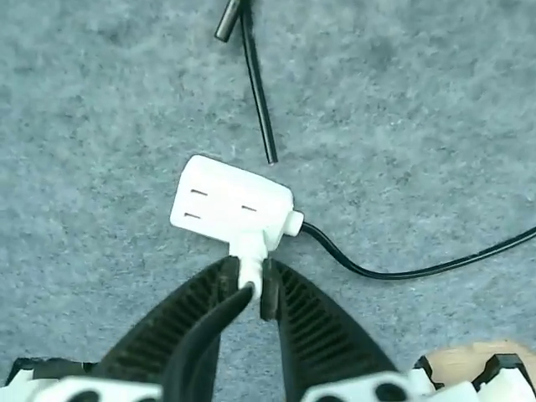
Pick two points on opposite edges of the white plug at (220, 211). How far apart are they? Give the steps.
Actual size: about 4.9 cm
Edge pixels: (178, 185), (277, 246)
Size in the image = sqrt((277 - 178)^2 + (246 - 185)^2) = 116 px
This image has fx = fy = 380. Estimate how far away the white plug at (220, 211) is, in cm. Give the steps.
Distance = focal length * actual size / size in the image = 380 * 4.9 / 116 = 16.1 cm
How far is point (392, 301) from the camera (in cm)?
20.0
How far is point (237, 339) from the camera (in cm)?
21.3
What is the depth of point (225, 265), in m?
0.124
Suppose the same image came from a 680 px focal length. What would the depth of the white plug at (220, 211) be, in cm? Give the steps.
Distance = focal length * actual size / size in the image = 680 * 4.9 / 116 = 28.7 cm
